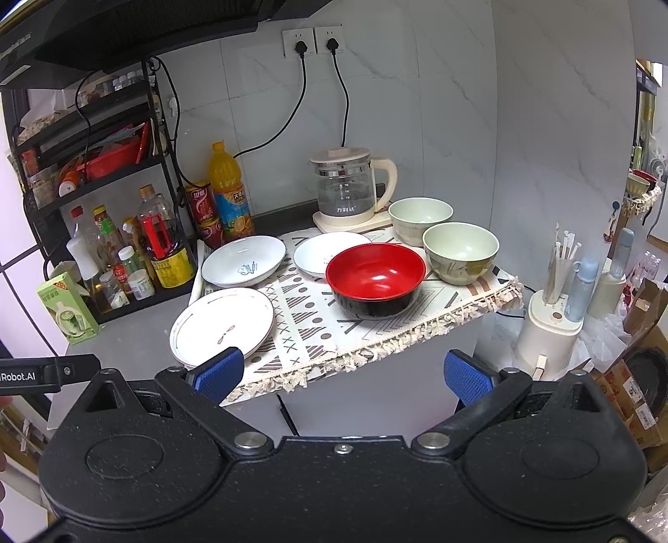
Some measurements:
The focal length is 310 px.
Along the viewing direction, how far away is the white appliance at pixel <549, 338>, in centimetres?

The estimated depth of the white appliance at pixel <549, 338> from the camera is 74.7 cm.

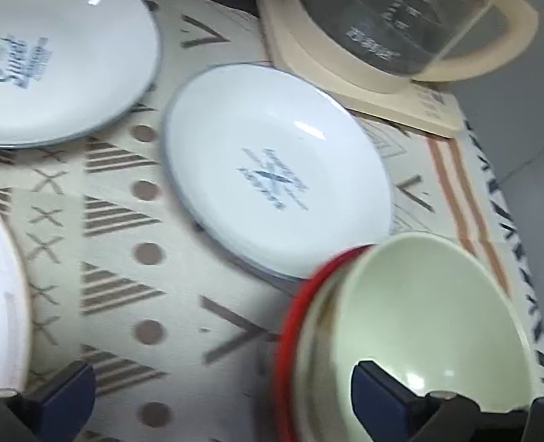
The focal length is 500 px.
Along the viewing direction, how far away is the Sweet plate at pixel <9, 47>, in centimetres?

The estimated depth of the Sweet plate at pixel <9, 47> from the camera is 29.3 cm.

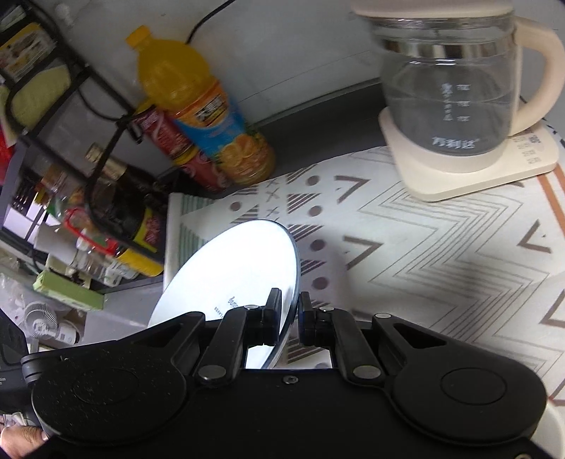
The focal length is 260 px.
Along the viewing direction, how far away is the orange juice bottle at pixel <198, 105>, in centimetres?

The estimated depth of the orange juice bottle at pixel <198, 105> from the camera is 25.9 cm.

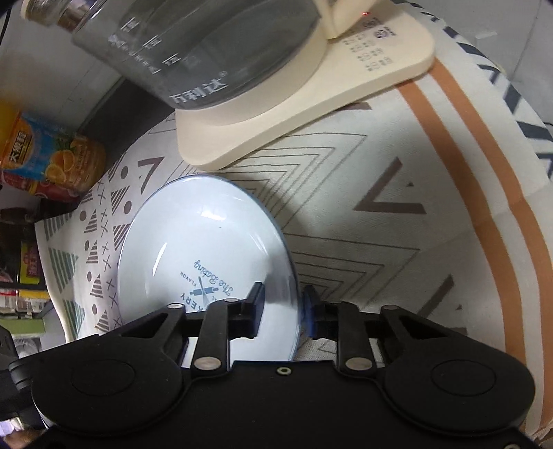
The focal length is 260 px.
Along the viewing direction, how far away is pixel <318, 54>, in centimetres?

The estimated depth of pixel <318, 54> from the camera is 14.1 cm.

